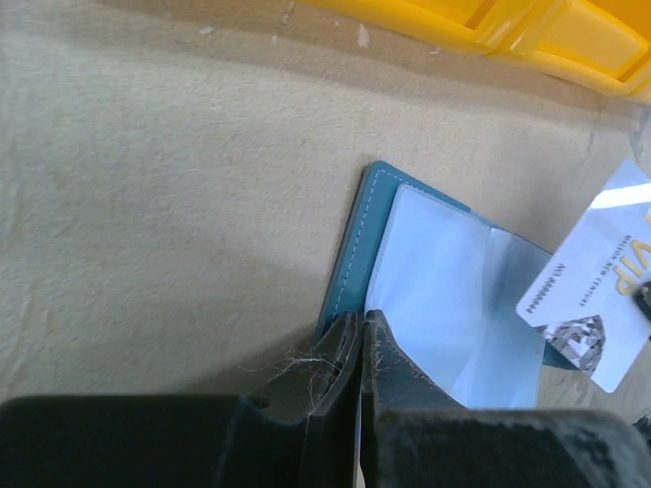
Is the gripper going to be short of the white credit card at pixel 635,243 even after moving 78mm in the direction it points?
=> no
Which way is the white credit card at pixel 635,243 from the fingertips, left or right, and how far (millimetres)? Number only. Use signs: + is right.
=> 115
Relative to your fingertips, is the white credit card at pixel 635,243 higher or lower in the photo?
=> higher
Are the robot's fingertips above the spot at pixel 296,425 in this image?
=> yes
